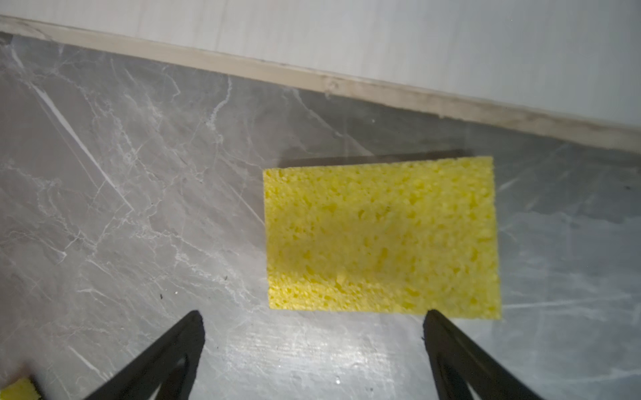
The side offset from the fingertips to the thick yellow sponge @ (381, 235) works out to 37 mm right.
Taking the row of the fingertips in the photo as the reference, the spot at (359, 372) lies below it.
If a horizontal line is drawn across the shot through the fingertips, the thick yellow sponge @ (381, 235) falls above it.
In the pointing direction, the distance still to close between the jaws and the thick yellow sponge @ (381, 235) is 39 mm.
